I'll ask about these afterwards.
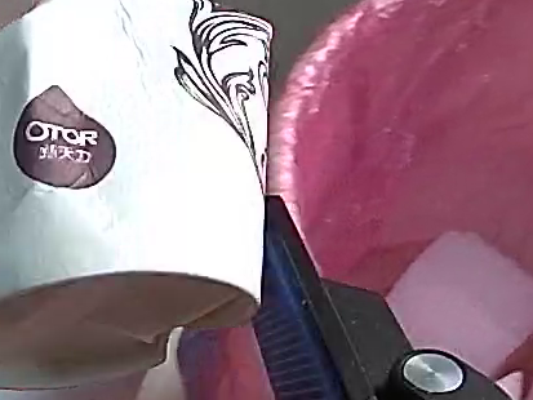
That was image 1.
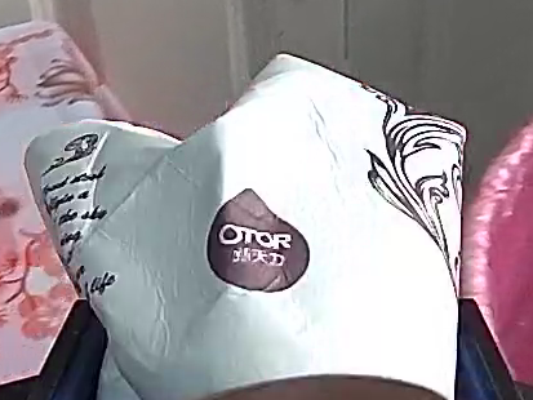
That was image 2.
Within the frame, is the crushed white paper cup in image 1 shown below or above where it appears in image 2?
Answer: above
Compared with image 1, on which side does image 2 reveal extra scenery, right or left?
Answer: left
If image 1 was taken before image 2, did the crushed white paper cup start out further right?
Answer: no
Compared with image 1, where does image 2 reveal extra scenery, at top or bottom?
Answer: top
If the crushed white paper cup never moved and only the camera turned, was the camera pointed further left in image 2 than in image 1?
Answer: yes
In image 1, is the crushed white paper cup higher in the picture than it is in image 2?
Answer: yes
